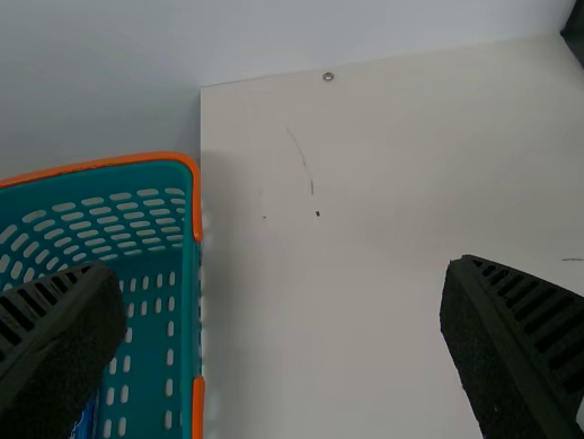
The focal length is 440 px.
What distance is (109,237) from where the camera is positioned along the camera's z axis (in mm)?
582

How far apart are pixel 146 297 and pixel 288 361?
285 millimetres

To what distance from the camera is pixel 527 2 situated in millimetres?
524

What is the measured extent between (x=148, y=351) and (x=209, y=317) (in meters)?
0.185

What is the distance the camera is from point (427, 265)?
42.7 cm

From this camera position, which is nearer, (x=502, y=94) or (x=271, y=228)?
(x=271, y=228)

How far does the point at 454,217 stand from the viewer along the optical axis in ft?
1.474

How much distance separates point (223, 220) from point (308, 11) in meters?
0.260

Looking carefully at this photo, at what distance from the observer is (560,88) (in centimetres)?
51.5

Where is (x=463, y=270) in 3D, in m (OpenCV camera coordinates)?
(0.042, 0.012, 0.104)

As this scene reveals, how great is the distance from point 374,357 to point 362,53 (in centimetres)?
38.3

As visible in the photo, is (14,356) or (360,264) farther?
(360,264)

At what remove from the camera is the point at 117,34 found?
1.692 ft

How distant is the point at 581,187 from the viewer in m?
0.447

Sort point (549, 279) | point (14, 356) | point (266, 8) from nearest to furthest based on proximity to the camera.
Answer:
point (14, 356) → point (549, 279) → point (266, 8)

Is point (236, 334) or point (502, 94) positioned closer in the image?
point (236, 334)

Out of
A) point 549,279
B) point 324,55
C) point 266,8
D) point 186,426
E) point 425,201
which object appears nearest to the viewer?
point 186,426

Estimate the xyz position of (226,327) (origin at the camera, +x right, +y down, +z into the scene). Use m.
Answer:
(-0.063, 0.104, 0.423)

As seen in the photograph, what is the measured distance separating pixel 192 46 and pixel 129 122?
0.160 m

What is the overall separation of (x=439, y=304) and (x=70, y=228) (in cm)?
44.4

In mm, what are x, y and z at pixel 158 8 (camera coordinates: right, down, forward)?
(-146, -231, 494)

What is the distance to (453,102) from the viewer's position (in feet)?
1.728

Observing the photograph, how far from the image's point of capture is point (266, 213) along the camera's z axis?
1.581 feet
